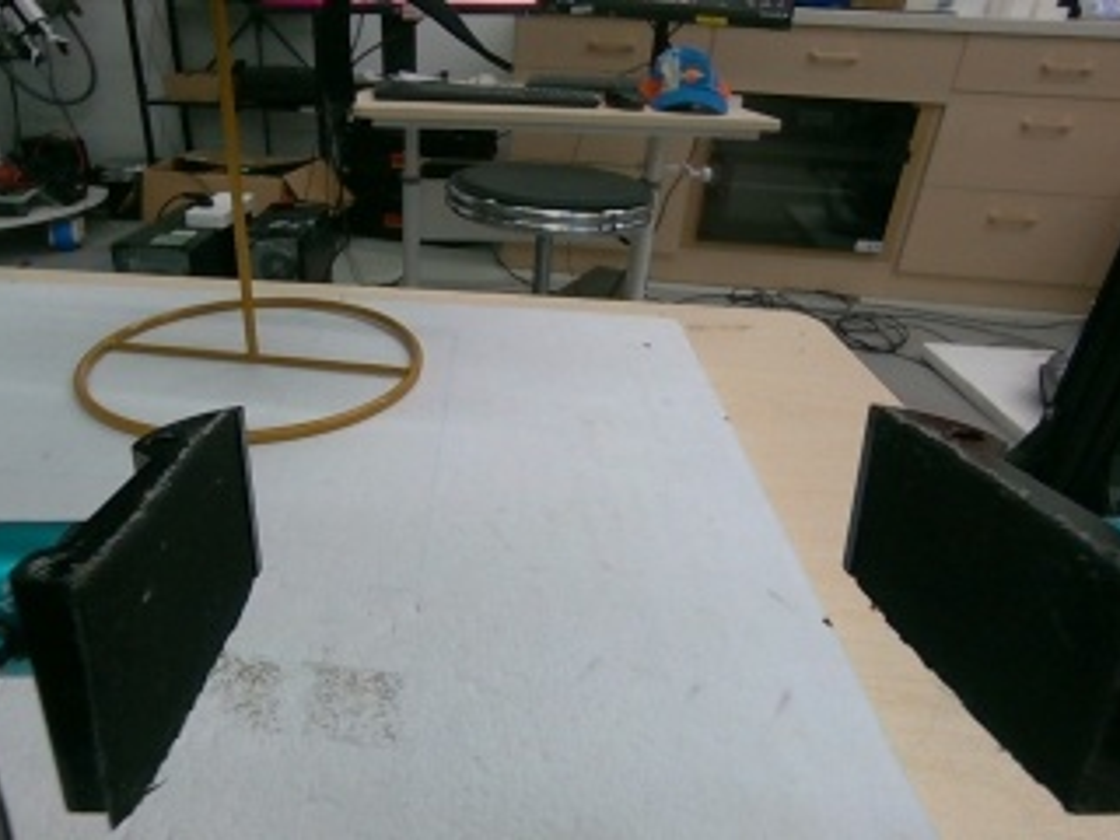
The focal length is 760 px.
- Width of the cap @ (680, 89) greater than 0.29 meters?
- Nope.
- What depth would a depth sensor at the camera report for the cap @ (680, 89)? A rough figure will do.
- 1.5 meters.
